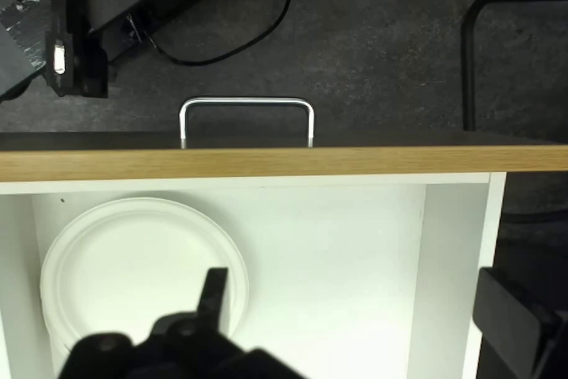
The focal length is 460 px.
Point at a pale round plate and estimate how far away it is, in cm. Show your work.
Position in the image: (131, 256)
Edge pixels: (41, 280), (243, 260)
Apparent size = sqrt((243 - 41)**2 + (280 - 260)**2) = 203 px
True size ~ 17.4 cm
Distance = focal length * true size / apparent size = 460 * 17.4 / 203 = 39.4 cm
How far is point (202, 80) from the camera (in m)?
1.076
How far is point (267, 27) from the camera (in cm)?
106.6
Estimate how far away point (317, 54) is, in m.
1.097
